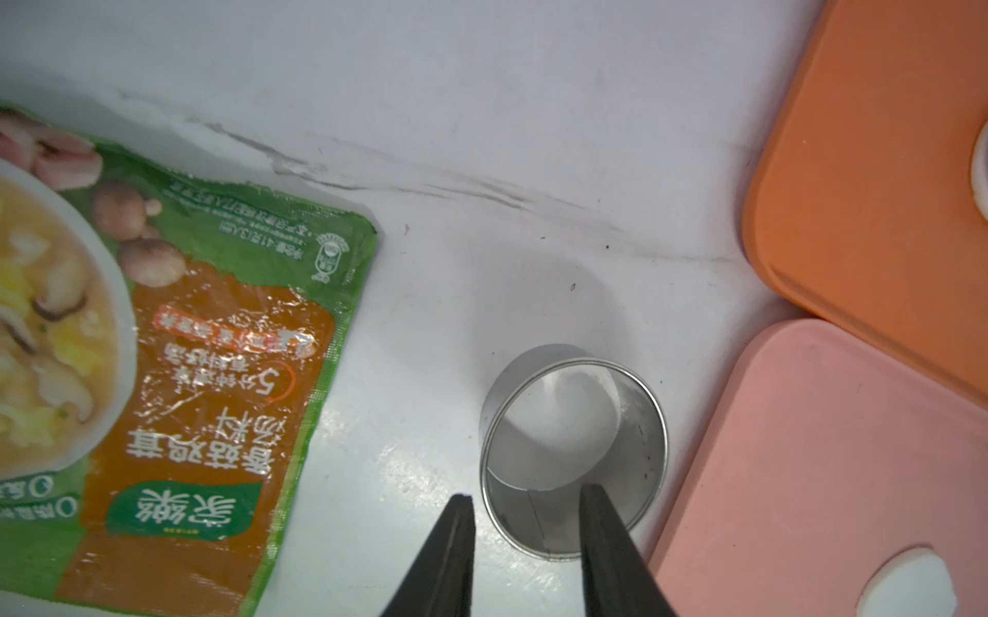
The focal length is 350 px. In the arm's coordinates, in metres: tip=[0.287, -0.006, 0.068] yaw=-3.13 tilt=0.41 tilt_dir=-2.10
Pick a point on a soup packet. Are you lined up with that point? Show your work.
Soup packet: pixel (214, 374)
Spot straight below the gripper: (474, 417)
Gap right in the picture: about -0.093 m
Gap up in the picture: about 0.025 m
Picture right, in the arm's axes = (cos(yaw), sin(yaw)) = (cos(-3.13), sin(-3.13)) = (-1.000, -0.012)
Picture up, in the arm's axes = (-sin(yaw), cos(yaw)) = (0.012, -1.000)
Move = gap right * picture right + gap up * picture up = -0.093 * (-1.000, -0.012) + 0.025 * (0.012, -1.000) = (0.093, -0.024) m
New position = tip + move = (0.287, -0.006) + (0.093, -0.024) = (0.380, -0.030) m
Length of the move = sqrt(0.093^2 + (-0.024)^2) = 0.096 m
Lined up (within 0.02 m)? 0.096 >= 0.02, so no
